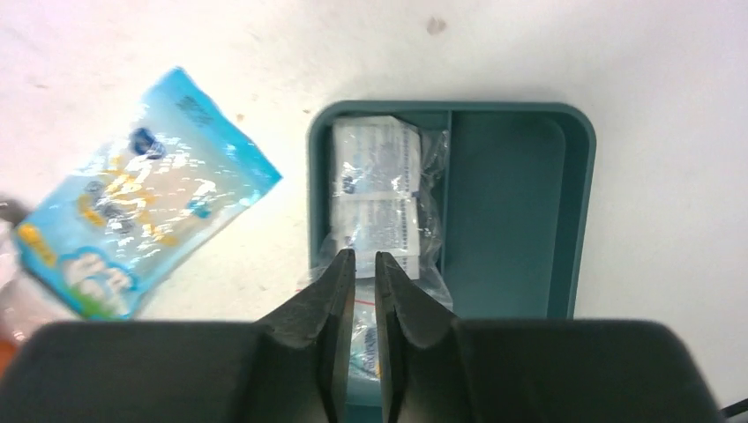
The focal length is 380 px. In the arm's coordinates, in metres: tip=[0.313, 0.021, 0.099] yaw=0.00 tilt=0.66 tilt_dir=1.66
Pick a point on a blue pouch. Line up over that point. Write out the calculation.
Blue pouch: pixel (132, 228)
Going straight down, the gripper lands at: (374, 212)
Offset right in the image ≈ -0.153 m
Offset up in the image ≈ -0.013 m
Image right, in the arm's axes = (cos(yaw), sin(yaw)) = (cos(0.00), sin(0.00)) = (1.000, 0.000)
Image up, in the arm's axes = (-sin(yaw), cos(yaw)) = (0.000, 1.000)
Move = offset right × image right + offset up × image up = -0.153 × (1.000, 0.000) + (-0.013) × (0.000, 1.000) = (-0.153, -0.013) m
New position = tip + move = (0.313, 0.021) + (-0.153, -0.013) = (0.160, 0.008) m
Distance to move = √((-0.153)² + (-0.013)²) = 0.154 m
Already lined up (within 0.02 m)? 0.154 ≥ 0.02, so no
